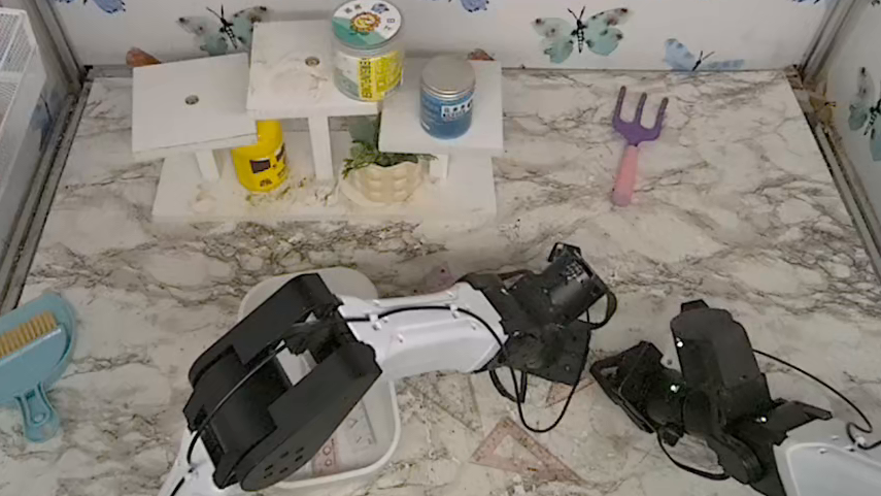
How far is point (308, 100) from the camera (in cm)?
89.1
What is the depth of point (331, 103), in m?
0.887
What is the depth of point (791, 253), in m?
1.028
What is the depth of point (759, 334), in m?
0.958
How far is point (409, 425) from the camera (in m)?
0.887
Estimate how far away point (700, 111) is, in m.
1.190
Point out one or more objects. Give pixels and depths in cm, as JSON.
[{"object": "pink small triangle ruler", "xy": [550, 465], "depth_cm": 85.6}, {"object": "clear triangle ruler", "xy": [456, 392], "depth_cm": 90.8}, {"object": "yellow bottle", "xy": [262, 165], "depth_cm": 102.5}, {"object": "blue can", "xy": [447, 81], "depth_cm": 89.8}, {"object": "purple garden fork", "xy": [636, 131], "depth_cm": 116.4}, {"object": "white stepped display stand", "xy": [263, 129], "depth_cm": 97.9}]
